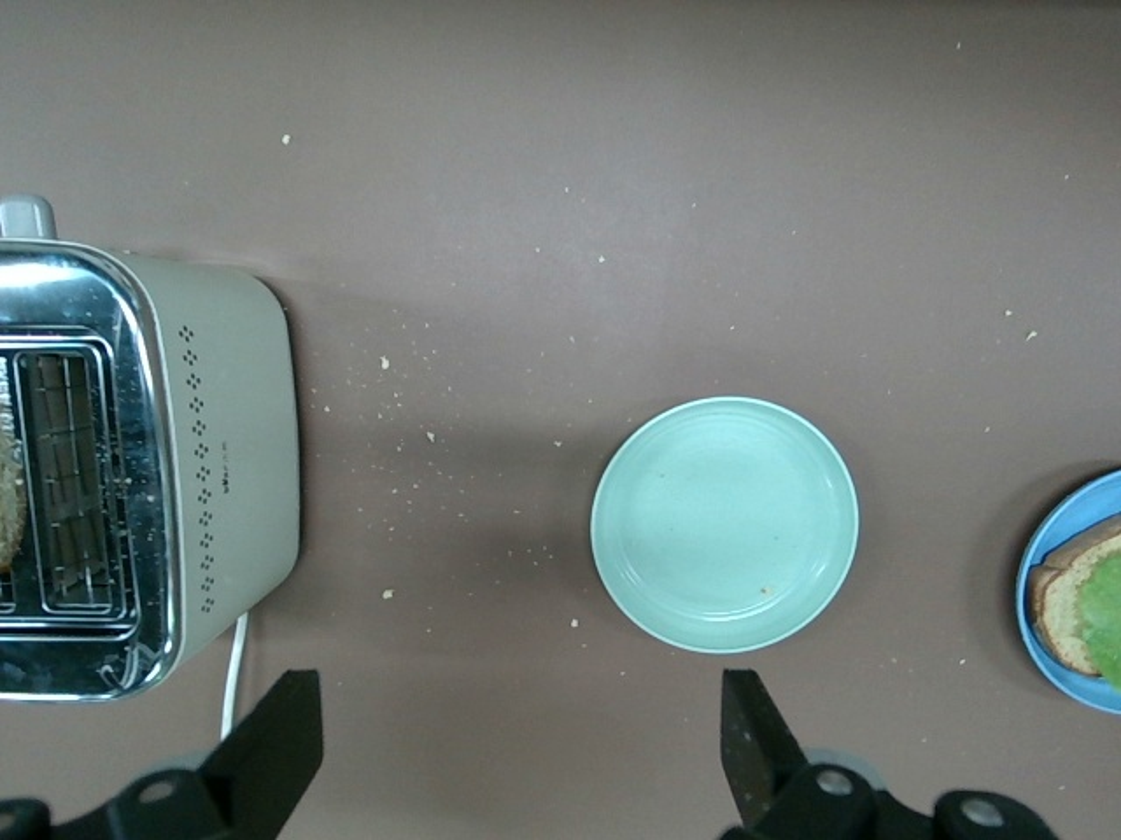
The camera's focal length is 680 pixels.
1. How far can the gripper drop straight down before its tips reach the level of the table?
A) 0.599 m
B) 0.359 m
B
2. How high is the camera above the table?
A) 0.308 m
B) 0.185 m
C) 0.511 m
C
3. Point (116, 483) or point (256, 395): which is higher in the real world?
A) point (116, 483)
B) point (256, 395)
A
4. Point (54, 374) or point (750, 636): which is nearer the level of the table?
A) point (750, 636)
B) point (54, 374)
A
